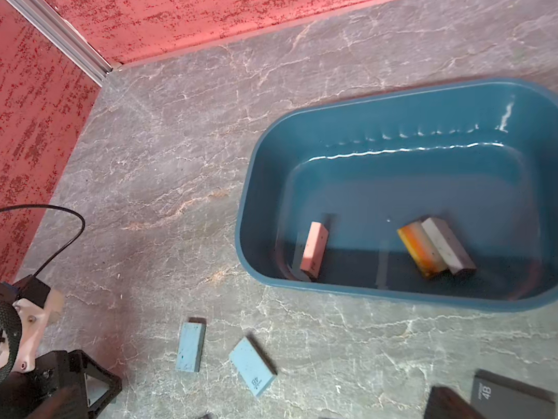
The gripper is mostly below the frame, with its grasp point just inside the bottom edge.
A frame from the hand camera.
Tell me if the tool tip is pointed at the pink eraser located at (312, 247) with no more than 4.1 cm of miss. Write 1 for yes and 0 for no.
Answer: 0
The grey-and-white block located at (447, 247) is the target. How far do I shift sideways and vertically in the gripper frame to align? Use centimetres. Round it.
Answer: Right: 15 cm, down: 5 cm.
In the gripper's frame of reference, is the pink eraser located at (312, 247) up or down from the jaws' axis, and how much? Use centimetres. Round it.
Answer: Down: 8 cm.
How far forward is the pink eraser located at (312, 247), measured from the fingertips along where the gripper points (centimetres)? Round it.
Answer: 21 cm.
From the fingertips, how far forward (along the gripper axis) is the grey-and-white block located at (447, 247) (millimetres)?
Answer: 167 mm.
